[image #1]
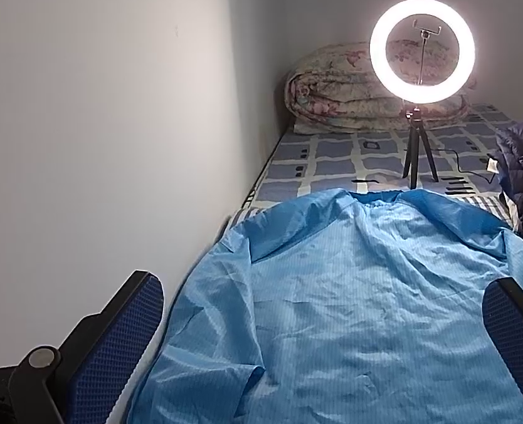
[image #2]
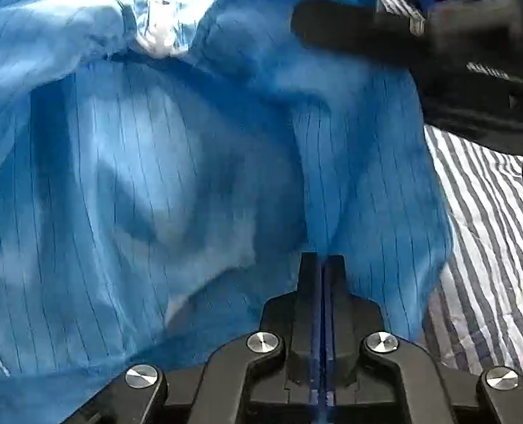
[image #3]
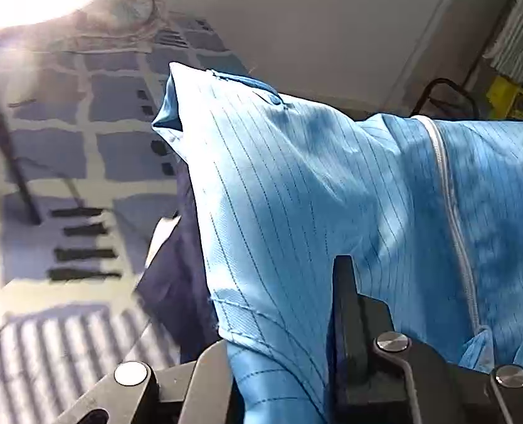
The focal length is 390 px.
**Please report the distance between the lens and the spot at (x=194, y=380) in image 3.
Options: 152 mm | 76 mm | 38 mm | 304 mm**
76 mm

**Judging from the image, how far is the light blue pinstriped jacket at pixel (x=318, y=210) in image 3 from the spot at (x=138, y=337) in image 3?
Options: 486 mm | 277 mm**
277 mm

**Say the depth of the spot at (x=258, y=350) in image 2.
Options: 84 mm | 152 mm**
84 mm

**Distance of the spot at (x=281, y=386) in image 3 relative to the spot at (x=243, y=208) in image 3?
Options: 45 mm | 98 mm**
45 mm

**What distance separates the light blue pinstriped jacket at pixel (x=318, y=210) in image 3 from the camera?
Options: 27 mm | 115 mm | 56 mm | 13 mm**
115 mm

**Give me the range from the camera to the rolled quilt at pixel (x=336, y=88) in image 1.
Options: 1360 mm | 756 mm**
1360 mm

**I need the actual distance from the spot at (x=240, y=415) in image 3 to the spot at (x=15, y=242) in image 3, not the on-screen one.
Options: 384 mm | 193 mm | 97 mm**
384 mm

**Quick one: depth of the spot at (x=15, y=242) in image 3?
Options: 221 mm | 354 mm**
354 mm

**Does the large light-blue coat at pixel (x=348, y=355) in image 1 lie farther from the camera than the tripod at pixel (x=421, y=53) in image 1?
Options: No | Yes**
No

